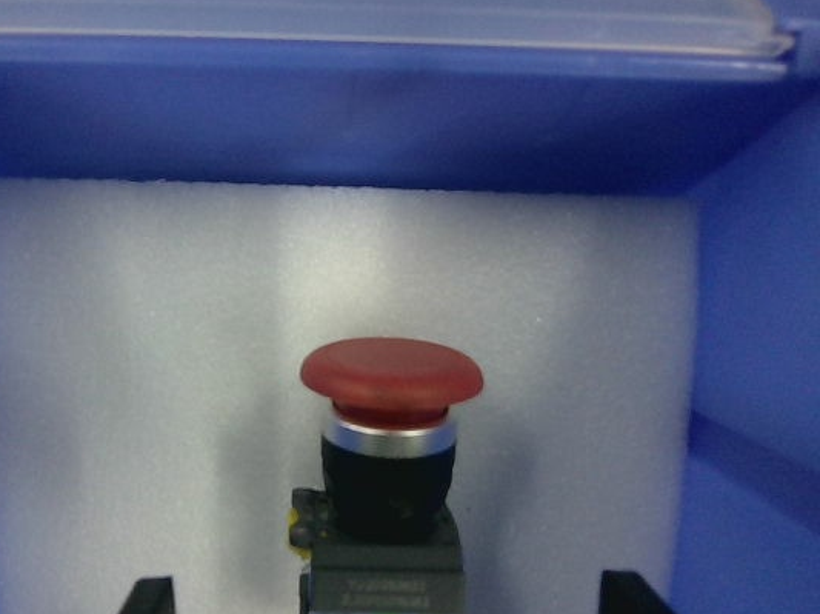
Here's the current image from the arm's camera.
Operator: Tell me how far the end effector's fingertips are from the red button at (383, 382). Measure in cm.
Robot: 4.9 centimeters.
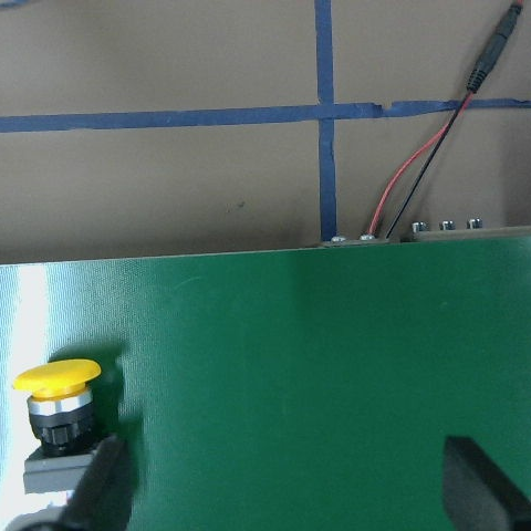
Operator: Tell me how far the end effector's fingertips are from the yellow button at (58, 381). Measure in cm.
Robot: 13.2 centimeters.
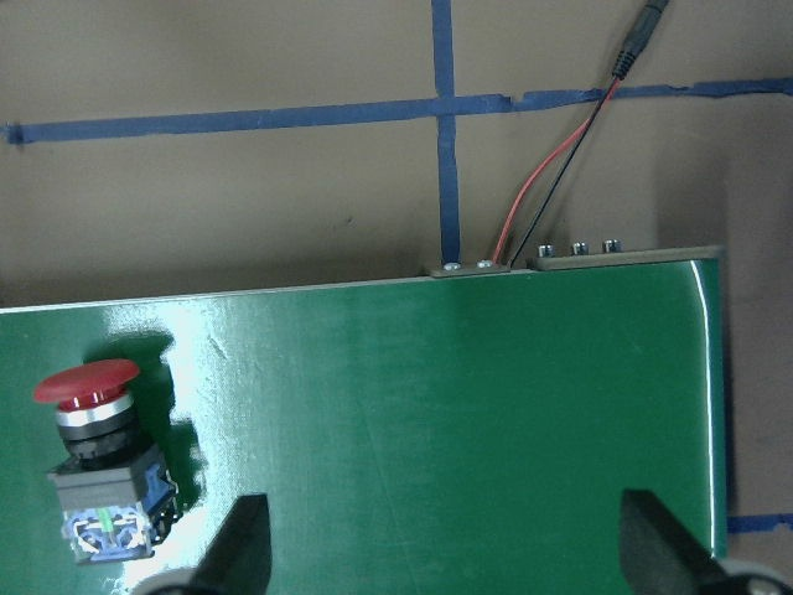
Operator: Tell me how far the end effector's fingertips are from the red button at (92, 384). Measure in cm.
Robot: 16.0 centimeters.
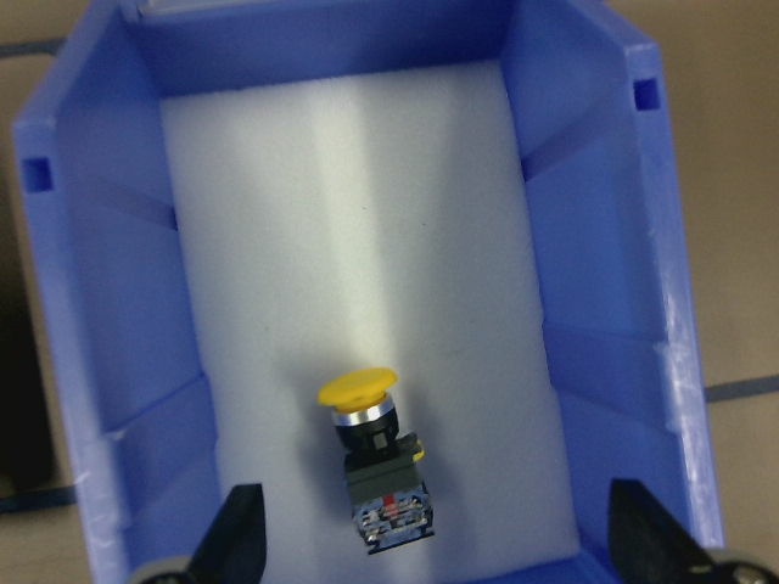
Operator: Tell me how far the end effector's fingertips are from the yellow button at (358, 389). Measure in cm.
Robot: 10.3 centimeters.
